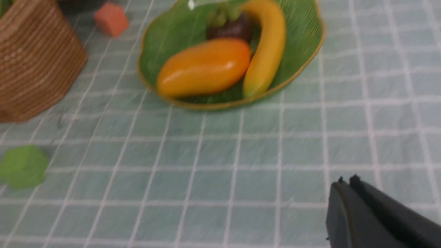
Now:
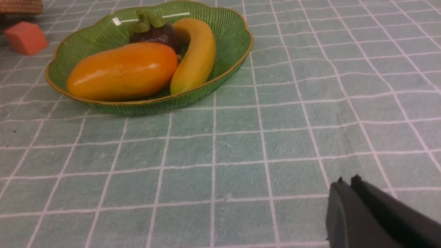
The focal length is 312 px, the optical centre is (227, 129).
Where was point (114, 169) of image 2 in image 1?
[196, 166]
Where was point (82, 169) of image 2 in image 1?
[172, 163]
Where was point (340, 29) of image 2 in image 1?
[420, 6]
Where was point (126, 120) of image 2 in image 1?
[204, 115]
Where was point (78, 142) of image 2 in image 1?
[166, 137]
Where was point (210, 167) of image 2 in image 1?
[276, 170]
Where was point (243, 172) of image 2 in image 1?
[305, 177]
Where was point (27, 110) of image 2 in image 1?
[121, 100]
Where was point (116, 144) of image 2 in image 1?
[197, 141]
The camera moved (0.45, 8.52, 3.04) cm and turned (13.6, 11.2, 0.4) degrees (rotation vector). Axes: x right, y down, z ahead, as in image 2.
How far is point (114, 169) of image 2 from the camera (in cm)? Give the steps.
In image 1: (196, 166)
Lens distortion: small
Corrected for the turn = (196, 166) rotated by (-13.6, -11.2, -0.4) degrees = (129, 249)
Disparity in y = 249 − 169 = 80 px
Pixels from centre = 249 − 129 = 120 px
Depth = (focal length × move down − pixels from centre × move ahead) / disparity = (312 × 8.52 − 120 × 3.04) / 80 = (2658.24 − 364.8) / 80 = 2293.44 / 80 = 28.7 cm
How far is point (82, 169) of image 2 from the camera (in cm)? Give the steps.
In image 1: (172, 163)
Lens distortion: small
Corrected for the turn = (172, 163) rotated by (-13.6, -11.2, -0.4) degrees = (101, 247)
Disparity in y = 247 − 169 = 78 px
Pixels from centre = 247 − 129 = 118 px
Depth = (focal length × move down − pixels from centre × move ahead) / disparity = (312 × 8.52 − 118 × 3.04) / 78 = (2658.24 − 358.72) / 78 = 2299.52 / 78 = 29.5 cm
